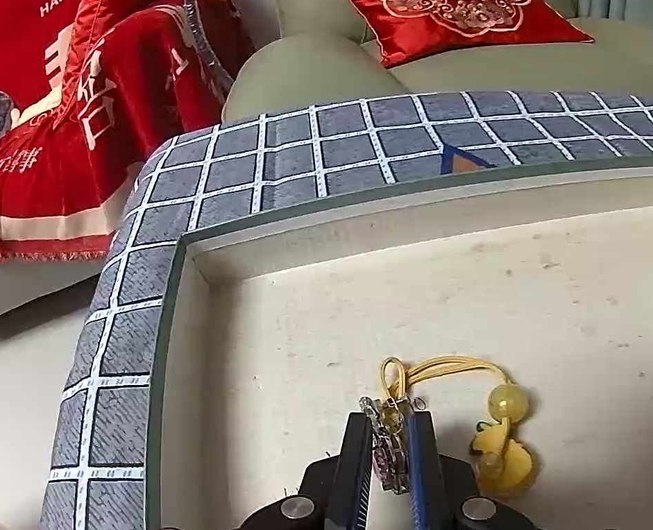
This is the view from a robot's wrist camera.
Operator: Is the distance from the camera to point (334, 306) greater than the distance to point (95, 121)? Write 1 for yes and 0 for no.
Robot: 0
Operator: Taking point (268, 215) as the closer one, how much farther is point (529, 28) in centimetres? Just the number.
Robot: 45.8
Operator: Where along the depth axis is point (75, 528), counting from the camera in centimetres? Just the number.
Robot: 12.7
